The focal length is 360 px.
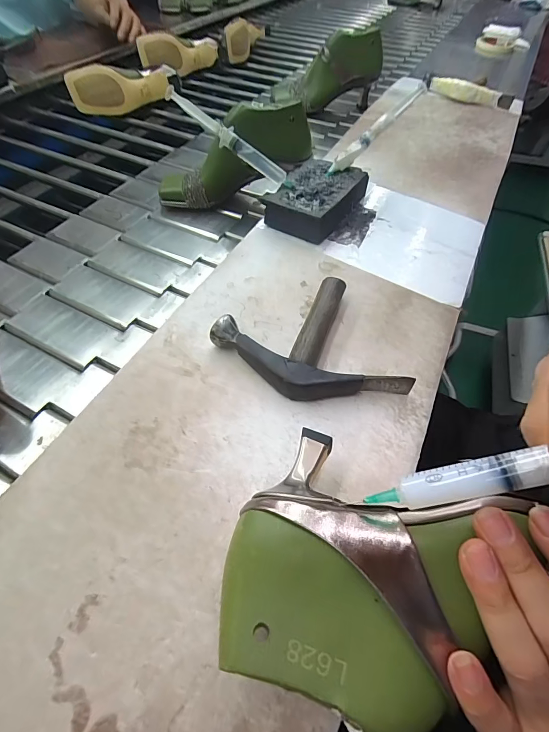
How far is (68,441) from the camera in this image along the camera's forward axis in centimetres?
27.0

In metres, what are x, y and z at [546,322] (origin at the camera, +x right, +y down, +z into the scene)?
(0.790, -0.126, 1.039)

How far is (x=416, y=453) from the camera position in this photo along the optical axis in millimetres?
275

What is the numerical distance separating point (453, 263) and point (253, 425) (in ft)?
0.987

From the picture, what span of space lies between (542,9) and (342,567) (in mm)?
1954

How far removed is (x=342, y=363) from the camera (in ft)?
1.045

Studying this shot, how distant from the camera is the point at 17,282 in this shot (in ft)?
1.483

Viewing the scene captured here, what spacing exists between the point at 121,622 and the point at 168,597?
0.090 feet

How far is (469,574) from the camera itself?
0.170 m

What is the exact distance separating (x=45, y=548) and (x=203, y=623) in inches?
4.38

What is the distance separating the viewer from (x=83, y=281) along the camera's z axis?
453 millimetres

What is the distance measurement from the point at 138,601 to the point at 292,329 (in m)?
0.237

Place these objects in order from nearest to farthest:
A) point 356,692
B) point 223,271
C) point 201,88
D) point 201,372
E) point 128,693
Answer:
point 356,692 < point 128,693 < point 201,372 < point 223,271 < point 201,88

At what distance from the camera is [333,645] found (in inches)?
6.59

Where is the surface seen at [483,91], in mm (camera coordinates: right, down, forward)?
(387, -508, 663)

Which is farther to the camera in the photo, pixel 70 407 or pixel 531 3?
pixel 531 3

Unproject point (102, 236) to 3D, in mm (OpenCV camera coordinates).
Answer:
(-246, -185, 511)

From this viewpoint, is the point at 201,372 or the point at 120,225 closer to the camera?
the point at 201,372

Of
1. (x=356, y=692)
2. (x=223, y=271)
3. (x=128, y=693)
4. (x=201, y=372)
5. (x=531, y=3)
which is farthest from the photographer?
(x=531, y=3)

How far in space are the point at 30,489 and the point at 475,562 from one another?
0.276 metres

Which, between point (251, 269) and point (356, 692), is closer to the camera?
point (356, 692)

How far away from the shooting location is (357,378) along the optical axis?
0.940 feet

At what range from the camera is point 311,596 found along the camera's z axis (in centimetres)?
17.5
